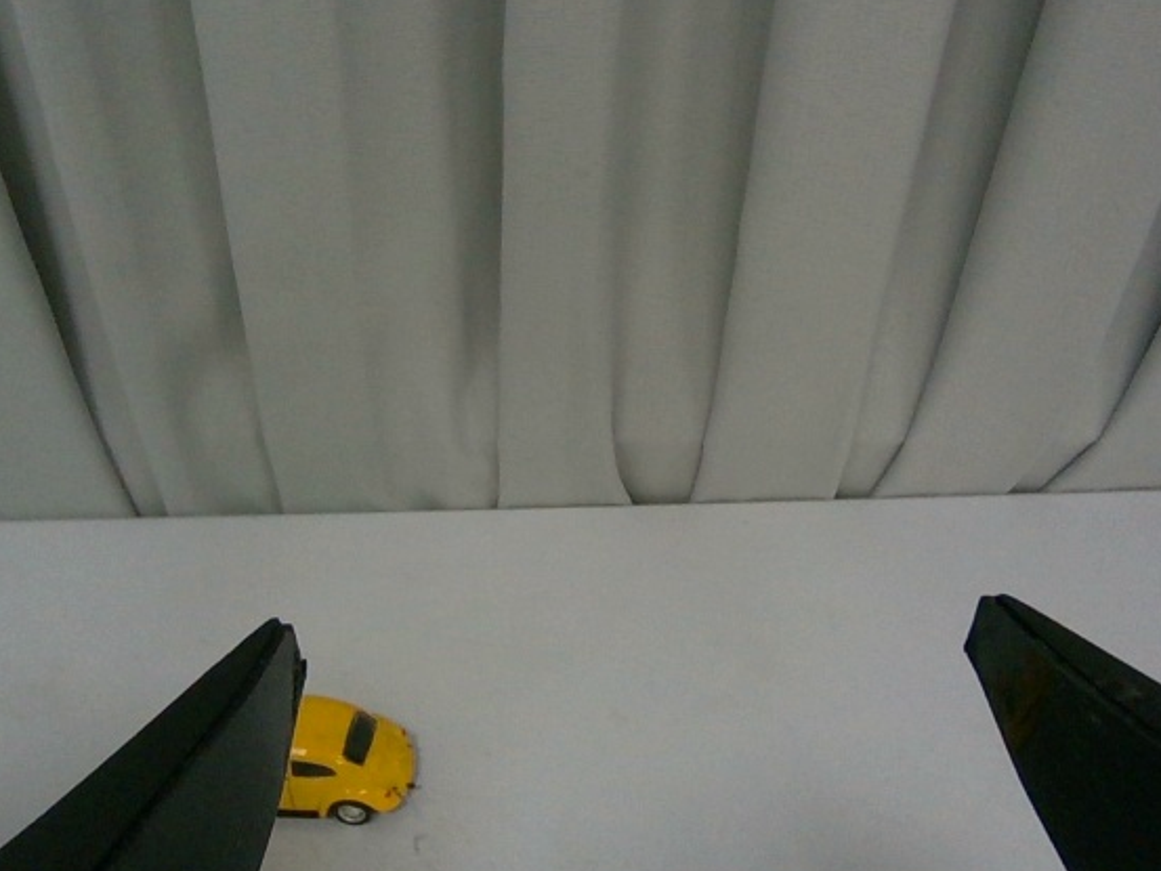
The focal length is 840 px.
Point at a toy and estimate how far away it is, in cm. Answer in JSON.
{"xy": [351, 758], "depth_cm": 33.7}
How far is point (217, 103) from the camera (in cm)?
38.3
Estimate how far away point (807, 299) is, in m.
0.438
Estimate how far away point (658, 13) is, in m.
0.373
